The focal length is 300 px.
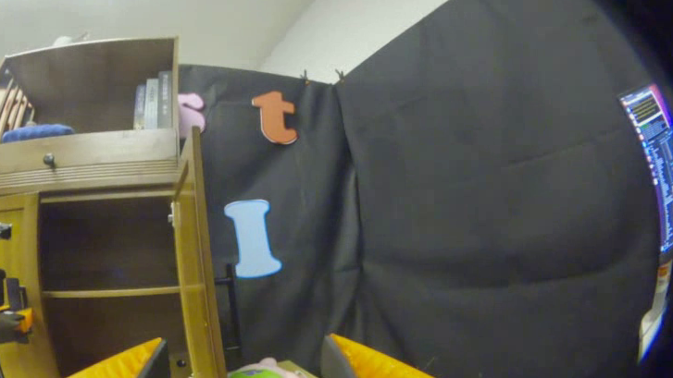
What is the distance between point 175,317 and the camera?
29.39 inches

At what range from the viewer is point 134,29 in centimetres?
171.6

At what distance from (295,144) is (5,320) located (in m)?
1.185

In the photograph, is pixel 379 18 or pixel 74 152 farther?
pixel 379 18

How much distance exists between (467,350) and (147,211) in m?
1.056

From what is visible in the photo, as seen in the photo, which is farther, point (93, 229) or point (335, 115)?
point (335, 115)

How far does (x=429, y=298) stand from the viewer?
0.924m

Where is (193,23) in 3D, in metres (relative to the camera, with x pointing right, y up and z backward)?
(-1.038, 1.645, -1.952)

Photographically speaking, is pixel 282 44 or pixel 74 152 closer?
pixel 74 152

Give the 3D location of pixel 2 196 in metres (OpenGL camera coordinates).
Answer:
(-0.642, 0.009, -0.304)

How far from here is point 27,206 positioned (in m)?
0.323

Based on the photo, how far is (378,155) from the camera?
1232 mm

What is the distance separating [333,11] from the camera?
1806mm

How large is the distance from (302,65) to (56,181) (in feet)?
6.504

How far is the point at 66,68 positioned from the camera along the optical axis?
0.579m

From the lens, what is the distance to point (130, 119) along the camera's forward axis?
2.860ft

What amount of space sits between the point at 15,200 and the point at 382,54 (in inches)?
57.06

